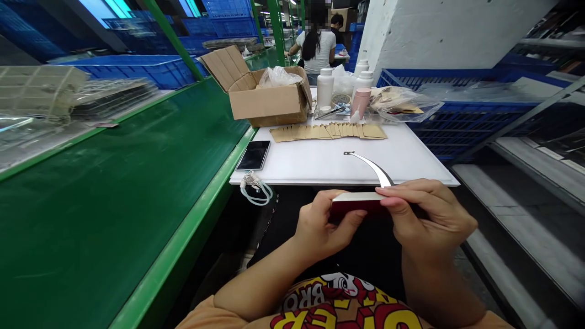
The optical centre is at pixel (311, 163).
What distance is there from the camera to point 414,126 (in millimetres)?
692

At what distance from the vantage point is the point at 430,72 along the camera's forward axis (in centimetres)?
92.6

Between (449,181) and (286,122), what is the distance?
562mm

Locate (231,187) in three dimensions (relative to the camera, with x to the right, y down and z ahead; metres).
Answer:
(-0.220, 0.086, 0.402)

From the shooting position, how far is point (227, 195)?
1.310 feet

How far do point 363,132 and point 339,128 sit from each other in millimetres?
91

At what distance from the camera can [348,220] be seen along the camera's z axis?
0.169m

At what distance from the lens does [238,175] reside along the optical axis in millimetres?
403

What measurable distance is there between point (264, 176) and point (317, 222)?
275 mm

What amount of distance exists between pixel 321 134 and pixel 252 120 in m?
0.280

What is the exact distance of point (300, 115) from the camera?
54.1cm

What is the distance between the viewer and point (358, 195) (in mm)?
160

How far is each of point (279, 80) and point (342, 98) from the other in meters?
0.297

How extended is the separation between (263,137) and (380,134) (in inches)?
16.52

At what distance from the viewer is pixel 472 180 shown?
0.808 m

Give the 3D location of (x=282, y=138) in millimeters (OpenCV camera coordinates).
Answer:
(-101, -118, 516)

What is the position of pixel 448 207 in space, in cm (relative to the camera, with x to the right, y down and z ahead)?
(12.3, 5.2, 13.2)

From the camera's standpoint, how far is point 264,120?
0.552 meters
